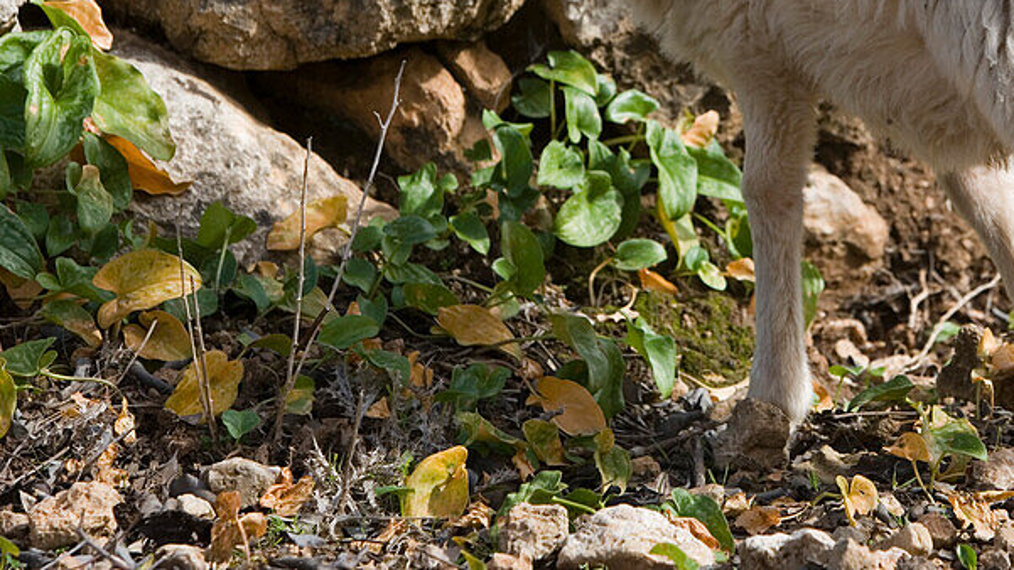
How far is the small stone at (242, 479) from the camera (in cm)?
782.8
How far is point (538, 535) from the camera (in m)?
7.510
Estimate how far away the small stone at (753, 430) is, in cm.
859.4
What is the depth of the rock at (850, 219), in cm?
1078.1
